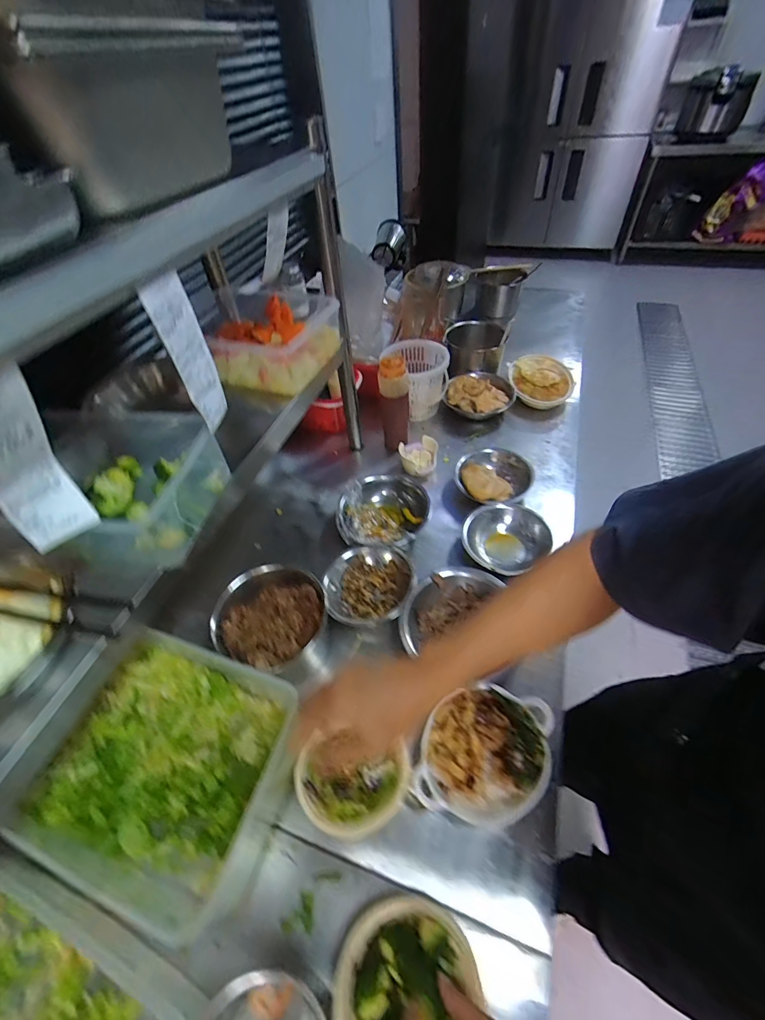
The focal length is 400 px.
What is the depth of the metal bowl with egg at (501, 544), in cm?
76.5
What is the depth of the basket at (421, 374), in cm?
106.7
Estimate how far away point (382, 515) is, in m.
0.78
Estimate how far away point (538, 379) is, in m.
1.07
